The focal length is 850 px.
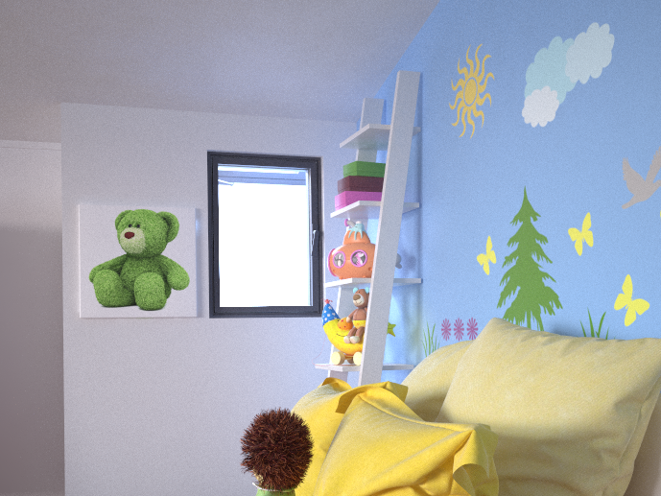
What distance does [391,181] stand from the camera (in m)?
2.98

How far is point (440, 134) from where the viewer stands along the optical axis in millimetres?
2896

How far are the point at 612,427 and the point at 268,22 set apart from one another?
1.94 metres

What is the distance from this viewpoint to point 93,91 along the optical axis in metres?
3.33

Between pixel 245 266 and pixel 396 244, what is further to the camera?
pixel 245 266

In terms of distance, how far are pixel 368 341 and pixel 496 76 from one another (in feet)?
3.18

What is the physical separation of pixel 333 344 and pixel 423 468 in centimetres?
168

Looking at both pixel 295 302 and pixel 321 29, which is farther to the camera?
pixel 295 302

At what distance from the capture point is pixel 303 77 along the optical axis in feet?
11.0

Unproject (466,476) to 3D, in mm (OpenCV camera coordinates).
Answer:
(234, 392, 1428)

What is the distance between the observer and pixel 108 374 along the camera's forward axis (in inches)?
131

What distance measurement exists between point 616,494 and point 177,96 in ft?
7.87

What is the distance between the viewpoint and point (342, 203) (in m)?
3.18

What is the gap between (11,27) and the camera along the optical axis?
114 inches

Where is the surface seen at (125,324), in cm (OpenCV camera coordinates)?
(-81, 30, 338)

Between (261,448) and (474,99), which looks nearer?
(261,448)

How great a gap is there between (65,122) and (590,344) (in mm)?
2403

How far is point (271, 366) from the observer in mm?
3529

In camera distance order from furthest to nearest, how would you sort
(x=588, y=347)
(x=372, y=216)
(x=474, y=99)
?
(x=372, y=216) > (x=474, y=99) > (x=588, y=347)

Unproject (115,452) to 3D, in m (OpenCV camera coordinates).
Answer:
(-0.84, 0.80, 3.31)

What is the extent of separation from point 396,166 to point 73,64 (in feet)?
3.99

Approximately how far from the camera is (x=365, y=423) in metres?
1.73

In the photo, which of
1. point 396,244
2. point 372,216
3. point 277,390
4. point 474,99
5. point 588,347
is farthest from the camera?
point 277,390
